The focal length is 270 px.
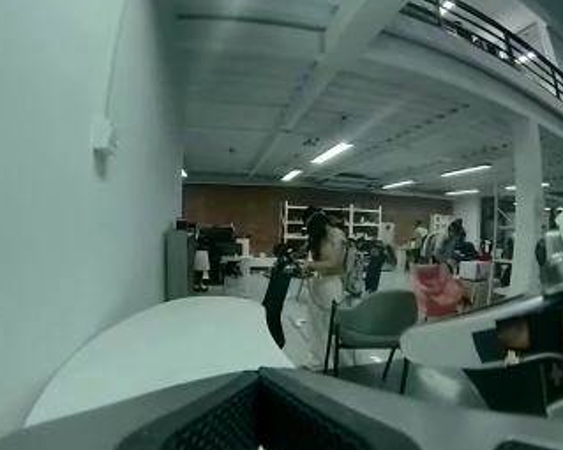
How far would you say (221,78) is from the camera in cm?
256.3

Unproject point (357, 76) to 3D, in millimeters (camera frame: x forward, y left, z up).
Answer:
(2598, -806, 1547)

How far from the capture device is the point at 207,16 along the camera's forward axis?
5.371 feet

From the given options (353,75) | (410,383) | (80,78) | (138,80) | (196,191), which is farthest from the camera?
(196,191)

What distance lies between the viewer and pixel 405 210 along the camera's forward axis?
18.183 ft

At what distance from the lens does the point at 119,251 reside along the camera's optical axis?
0.87 m

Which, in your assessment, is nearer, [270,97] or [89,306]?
[89,306]

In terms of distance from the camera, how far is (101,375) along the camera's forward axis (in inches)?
17.62

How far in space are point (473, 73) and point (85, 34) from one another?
3.04m

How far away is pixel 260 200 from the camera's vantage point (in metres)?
5.10

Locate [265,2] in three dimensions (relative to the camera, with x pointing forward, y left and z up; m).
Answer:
(1.549, 0.077, 1.524)

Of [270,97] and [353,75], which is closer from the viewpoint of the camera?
[353,75]

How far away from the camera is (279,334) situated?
2084 mm

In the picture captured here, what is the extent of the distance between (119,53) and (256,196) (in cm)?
436.2

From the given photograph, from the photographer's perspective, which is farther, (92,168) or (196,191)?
(196,191)

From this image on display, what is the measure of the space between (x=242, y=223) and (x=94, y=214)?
4.38 m

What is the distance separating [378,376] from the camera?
1818mm

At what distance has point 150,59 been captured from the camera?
1.11m

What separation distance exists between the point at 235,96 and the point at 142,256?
8.007 feet

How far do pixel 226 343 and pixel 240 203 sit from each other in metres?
4.43

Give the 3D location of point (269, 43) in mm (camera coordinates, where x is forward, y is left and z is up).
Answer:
(1809, 70, 1366)

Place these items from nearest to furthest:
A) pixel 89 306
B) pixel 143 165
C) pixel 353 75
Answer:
pixel 89 306
pixel 143 165
pixel 353 75

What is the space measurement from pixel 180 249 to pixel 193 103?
7.091ft
